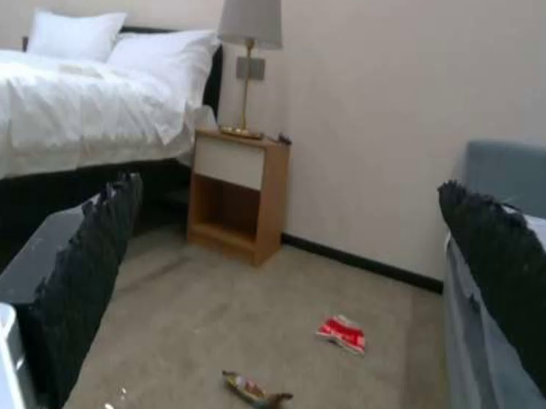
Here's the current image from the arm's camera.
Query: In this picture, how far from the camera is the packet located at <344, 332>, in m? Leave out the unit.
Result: 1.302
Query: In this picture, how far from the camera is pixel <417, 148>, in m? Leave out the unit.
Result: 1.771
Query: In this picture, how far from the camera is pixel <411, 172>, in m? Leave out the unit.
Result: 1.791
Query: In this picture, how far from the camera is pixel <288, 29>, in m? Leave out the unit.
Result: 1.957
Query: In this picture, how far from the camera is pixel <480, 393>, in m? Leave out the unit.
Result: 0.642
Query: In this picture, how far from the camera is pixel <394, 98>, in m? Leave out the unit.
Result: 1.788
